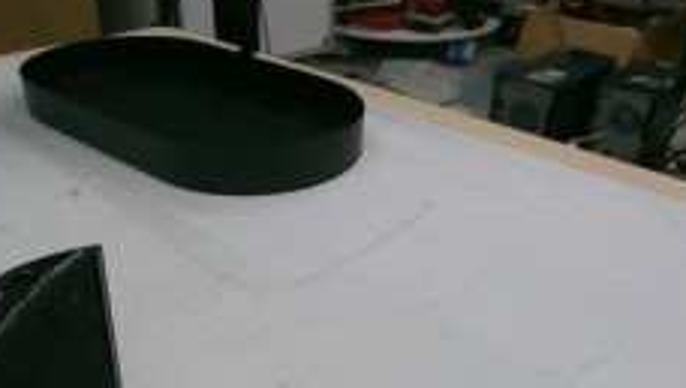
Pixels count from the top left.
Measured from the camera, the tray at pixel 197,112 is 51.1 cm away.
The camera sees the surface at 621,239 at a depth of 35.5 cm.
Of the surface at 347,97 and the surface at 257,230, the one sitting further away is the surface at 347,97.
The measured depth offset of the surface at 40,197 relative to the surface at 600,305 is 8.7 cm.
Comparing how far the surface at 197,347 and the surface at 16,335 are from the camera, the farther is the surface at 197,347.
